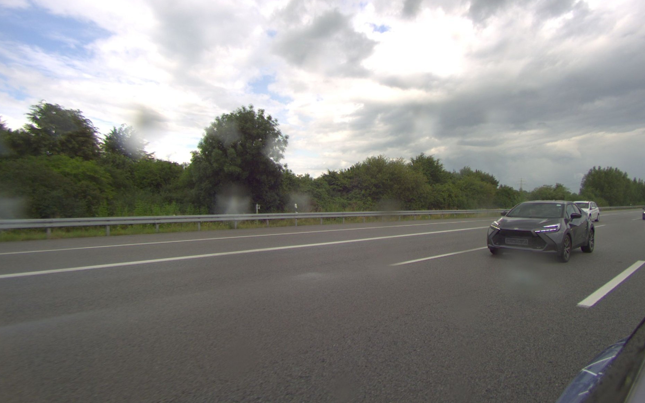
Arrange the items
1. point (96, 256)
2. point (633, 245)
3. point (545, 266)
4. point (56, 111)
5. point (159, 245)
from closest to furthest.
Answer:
point (545, 266) < point (96, 256) < point (159, 245) < point (633, 245) < point (56, 111)

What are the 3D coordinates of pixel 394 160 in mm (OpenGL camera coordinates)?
(9463, 5126, -44897)

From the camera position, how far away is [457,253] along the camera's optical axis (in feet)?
31.9

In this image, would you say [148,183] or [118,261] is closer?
[118,261]

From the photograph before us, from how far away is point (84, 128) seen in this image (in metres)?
31.8

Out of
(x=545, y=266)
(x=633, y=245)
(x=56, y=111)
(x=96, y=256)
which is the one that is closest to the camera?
(x=545, y=266)

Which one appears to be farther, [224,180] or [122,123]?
[122,123]

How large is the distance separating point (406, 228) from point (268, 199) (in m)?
15.6

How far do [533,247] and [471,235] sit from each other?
6048 millimetres

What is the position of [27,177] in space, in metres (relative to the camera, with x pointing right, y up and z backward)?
(-17.94, 1.40, -20.54)

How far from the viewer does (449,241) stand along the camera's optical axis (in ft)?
41.5

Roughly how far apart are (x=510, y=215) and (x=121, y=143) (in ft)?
140

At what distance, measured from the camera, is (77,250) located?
959 cm

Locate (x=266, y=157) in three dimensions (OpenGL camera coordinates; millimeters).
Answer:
(-4248, 3254, -26016)

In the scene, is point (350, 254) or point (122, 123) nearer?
point (350, 254)

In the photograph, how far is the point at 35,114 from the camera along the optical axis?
29909 millimetres

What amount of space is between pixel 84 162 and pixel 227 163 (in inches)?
473

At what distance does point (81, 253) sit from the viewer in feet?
30.0

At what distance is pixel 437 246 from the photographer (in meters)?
11.1

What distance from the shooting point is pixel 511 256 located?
29.7 feet

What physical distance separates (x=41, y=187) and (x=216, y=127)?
11.9 meters

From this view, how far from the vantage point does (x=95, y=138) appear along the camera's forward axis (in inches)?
1284

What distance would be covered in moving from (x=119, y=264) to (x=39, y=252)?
3653 millimetres
